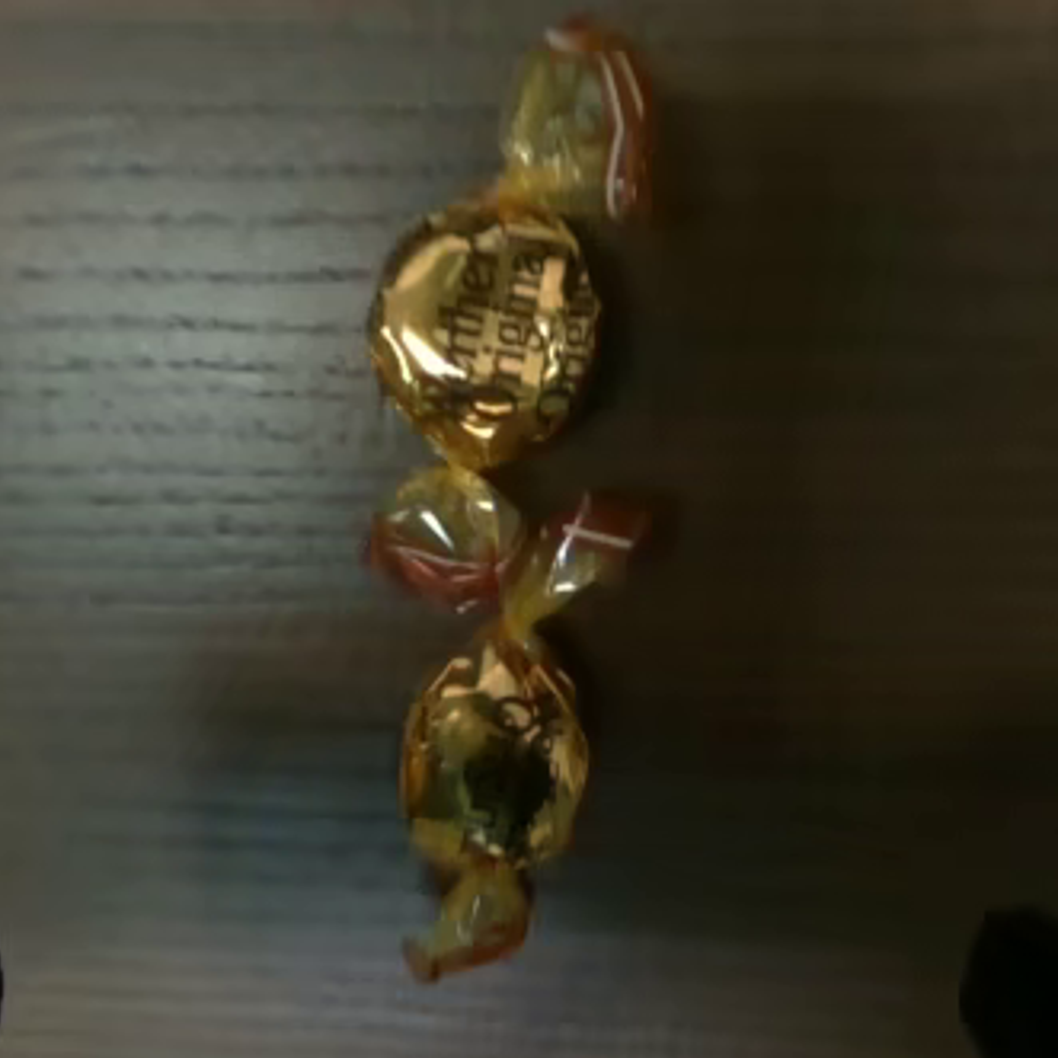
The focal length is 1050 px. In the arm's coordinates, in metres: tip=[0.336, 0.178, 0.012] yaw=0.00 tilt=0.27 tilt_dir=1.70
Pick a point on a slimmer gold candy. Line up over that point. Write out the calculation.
Slimmer gold candy: at (493, 768)
Spot straight below the gripper: (500, 859)
Error right in the picture ≈ -0.001 m
Error up in the picture ≈ 0.010 m
Picture right, in the arm's axes = (cos(yaw), sin(yaw)) = (cos(0.00), sin(0.00)) = (1.000, 0.000)
Picture up, in the arm's axes = (-sin(yaw), cos(yaw)) = (0.000, 1.000)
Move = error right × picture right + error up × picture up = -0.001 × (1.000, 0.000) + 0.010 × (0.000, 1.000) = (-0.001, 0.010) m
Goal = tip + move = (0.336, 0.178) + (-0.001, 0.010) = (0.335, 0.188) m
Distance to move = √((-0.001)² + 0.010²) = 0.010 m
Lined up before moving (within 0.02 m)? 0.010 < 0.02, so yes
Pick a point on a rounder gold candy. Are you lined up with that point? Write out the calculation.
Rounder gold candy: at (490, 324)
Spot straight below the gripper: (500, 859)
Error right in the picture ≈ -0.002 m
Error up in the picture ≈ 0.054 m
Picture right, in the arm's axes = (cos(yaw), sin(yaw)) = (cos(0.00), sin(0.00)) = (1.000, 0.000)
Picture up, in the arm's axes = (-sin(yaw), cos(yaw)) = (0.000, 1.000)
Move = error right × picture right + error up × picture up = -0.002 × (1.000, 0.000) + 0.054 × (0.000, 1.000) = (-0.002, 0.054) m
Goal = tip + move = (0.336, 0.178) + (-0.002, 0.054) = (0.334, 0.232) m
Distance to move = √((-0.002)² + 0.054²) = 0.054 m
Lined up (within 0.02 m)? 0.054 ≥ 0.02, so no
